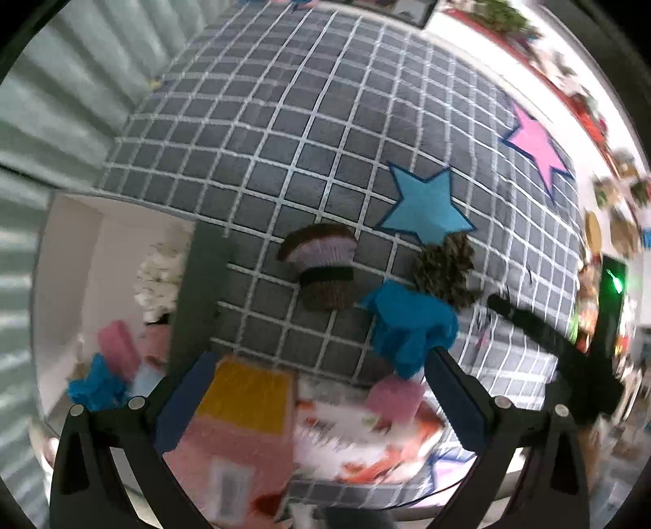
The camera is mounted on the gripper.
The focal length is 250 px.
<question>What depth does the camera see the leopard-print scrunchie near (446, 271) at?
(a) 43.9cm
(b) 82.4cm
(c) 23.3cm
(d) 12.4cm</question>
<answer>c</answer>
<question>How much distance separates the camera from the pink printed packet near (242, 431)?
(a) 22.6cm
(b) 82.1cm
(c) 11.8cm
(d) 43.0cm</question>
<answer>c</answer>
<question>How far is the leopard-print scrunchie near (446, 271) located from the pink printed packet near (242, 431)?
(a) 22.9cm
(b) 46.3cm
(c) 11.3cm</question>
<answer>a</answer>
<question>i need the depth for the surface at (230, 175)
(a) 39.4cm
(b) 64.8cm
(c) 23.9cm</question>
<answer>c</answer>
